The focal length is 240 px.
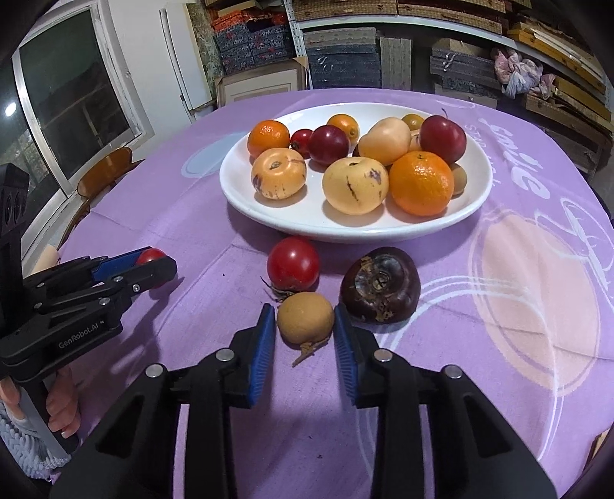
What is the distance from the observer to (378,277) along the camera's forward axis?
11.9 cm

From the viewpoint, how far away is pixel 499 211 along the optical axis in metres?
0.155

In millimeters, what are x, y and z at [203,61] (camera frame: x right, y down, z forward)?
(-658, -1263, 1069)

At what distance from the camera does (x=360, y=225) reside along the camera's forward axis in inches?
6.33

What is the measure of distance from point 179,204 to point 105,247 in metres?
0.131

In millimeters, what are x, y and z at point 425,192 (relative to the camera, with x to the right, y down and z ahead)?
(78, -39, 134)

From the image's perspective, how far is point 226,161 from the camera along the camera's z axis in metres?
0.210

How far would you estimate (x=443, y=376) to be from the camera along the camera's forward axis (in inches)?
2.45

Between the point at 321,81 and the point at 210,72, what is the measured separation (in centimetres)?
77.2

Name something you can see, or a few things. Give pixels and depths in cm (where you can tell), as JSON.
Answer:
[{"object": "dark brown fruit", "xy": [379, 284], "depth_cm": 11.7}, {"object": "small brown fruit", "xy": [304, 322], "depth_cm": 10.9}, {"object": "wooden chair", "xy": [103, 172]}, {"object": "white oval plate", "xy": [476, 200], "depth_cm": 12.1}]

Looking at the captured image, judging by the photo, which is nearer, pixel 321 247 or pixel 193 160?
pixel 321 247

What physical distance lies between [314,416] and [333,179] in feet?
0.460

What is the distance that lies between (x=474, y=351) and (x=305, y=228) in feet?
0.397

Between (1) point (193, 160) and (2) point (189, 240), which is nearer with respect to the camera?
(2) point (189, 240)

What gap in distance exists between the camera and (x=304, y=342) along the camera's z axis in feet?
0.371

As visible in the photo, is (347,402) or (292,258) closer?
(347,402)

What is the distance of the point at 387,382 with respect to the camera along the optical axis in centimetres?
6.5

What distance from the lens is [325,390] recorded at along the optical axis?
106mm
